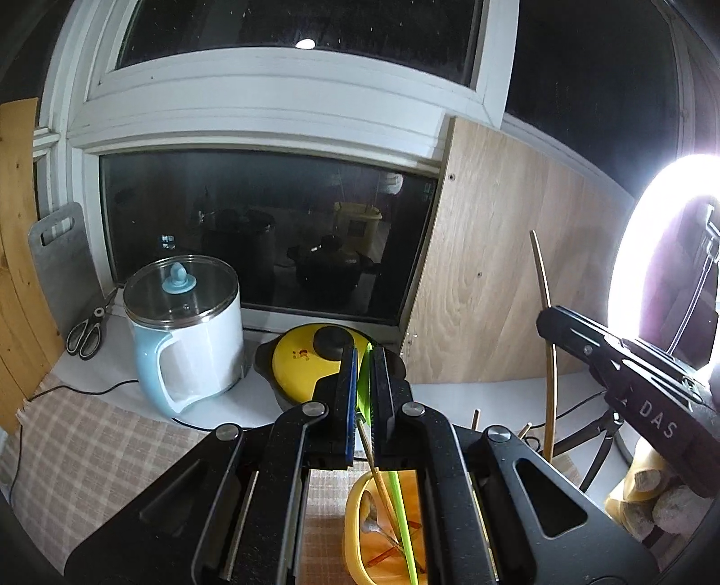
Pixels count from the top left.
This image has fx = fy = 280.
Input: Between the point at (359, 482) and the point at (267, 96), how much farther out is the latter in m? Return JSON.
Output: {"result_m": 0.110}
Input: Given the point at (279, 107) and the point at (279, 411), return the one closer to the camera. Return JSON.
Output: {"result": "point at (279, 107)"}
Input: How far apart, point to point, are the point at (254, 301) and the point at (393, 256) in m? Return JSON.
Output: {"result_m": 0.267}
